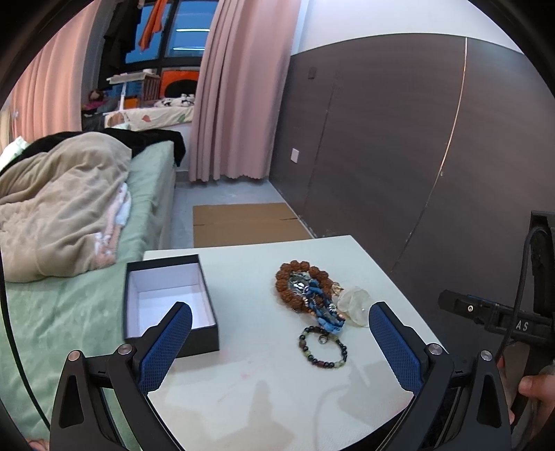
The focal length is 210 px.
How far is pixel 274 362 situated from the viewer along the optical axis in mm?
228

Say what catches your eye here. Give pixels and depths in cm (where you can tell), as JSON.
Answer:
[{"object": "white table", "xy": [243, 389], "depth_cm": 19.3}, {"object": "open black box", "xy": [167, 305]}]

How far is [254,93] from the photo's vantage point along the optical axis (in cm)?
132.9

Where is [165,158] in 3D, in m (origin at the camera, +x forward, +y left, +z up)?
(0.835, 0.528, 0.385)

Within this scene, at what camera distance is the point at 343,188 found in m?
0.999

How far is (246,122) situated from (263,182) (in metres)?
0.581

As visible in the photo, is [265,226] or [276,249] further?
[265,226]

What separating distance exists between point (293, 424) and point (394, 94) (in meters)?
0.998

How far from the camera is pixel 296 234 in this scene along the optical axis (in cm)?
127.8

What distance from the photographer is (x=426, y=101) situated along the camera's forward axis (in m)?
0.492

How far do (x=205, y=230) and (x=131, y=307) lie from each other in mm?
991

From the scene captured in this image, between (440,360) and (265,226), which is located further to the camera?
(265,226)

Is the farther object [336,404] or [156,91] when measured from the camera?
[156,91]

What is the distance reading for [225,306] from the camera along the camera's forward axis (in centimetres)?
28.3

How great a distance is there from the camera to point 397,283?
0.731m

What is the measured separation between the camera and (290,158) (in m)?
1.482

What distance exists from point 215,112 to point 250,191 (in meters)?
0.694

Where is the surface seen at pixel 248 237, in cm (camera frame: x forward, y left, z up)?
(118.2, 16.8, 2.3)
